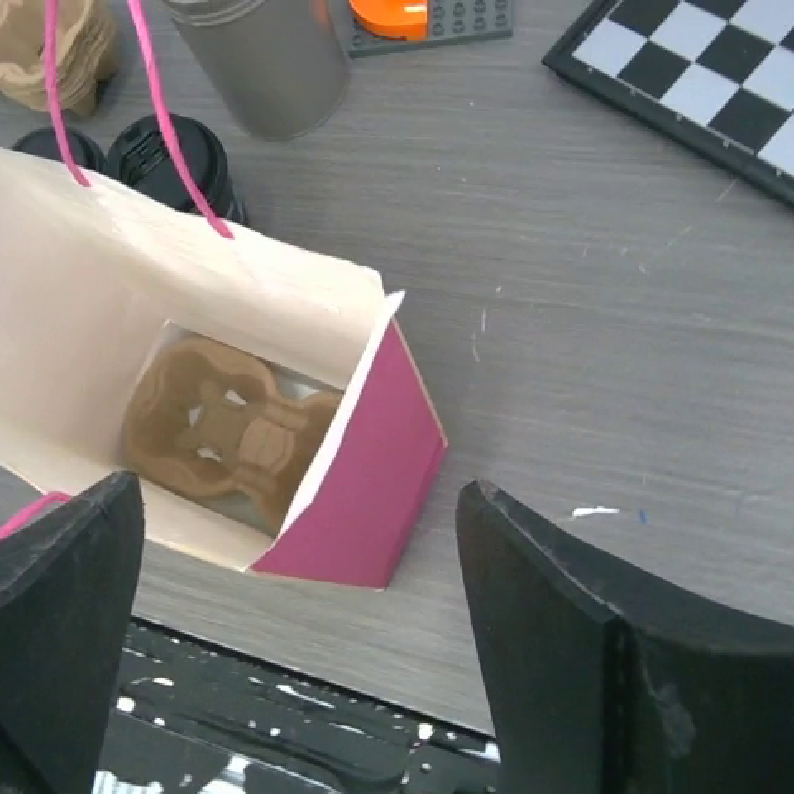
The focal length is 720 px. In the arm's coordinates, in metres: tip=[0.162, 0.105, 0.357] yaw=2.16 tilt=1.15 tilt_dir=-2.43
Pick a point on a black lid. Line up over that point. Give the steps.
Black lid: pixel (138, 157)
Spot straight below the gripper: (445, 561)
Error right in the picture ≈ -0.185 m
Error up in the picture ≈ 0.269 m
Picture right, in the arm's axes = (cos(yaw), sin(yaw)) = (cos(2.16), sin(2.16)) = (-0.556, 0.831)
Picture up, in the arm's axes = (-sin(yaw), cos(yaw)) = (-0.831, -0.556)
Move = error right × picture right + error up × picture up = -0.185 × (-0.556, 0.831) + 0.269 × (-0.831, -0.556) = (-0.121, -0.303) m
New position = tip + move = (0.162, 0.105) + (-0.121, -0.303) = (0.041, -0.198) m
Distance to move = √((-0.121)² + (-0.303)²) = 0.326 m
Lined up to begin with (within 0.02 m)? 0.326 ≥ 0.02, so no
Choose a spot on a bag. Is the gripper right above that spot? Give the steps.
Bag: pixel (30, 387)
Spot straight below the gripper: (445, 561)
Error right in the picture ≈ -0.221 m
Error up in the picture ≈ 0.096 m
Picture right, in the arm's axes = (cos(yaw), sin(yaw)) = (cos(2.16), sin(2.16)) = (-0.556, 0.831)
Picture up, in the arm's axes = (-sin(yaw), cos(yaw)) = (-0.831, -0.556)
Move = error right × picture right + error up × picture up = -0.221 × (-0.556, 0.831) + 0.096 × (-0.831, -0.556) = (0.043, -0.237) m
New position = tip + move = (0.162, 0.105) + (0.043, -0.237) = (0.205, -0.132) m
Distance to move = √(0.043² + (-0.237)²) = 0.241 m
Lined up (within 0.02 m)? 0.241 ≥ 0.02, so no
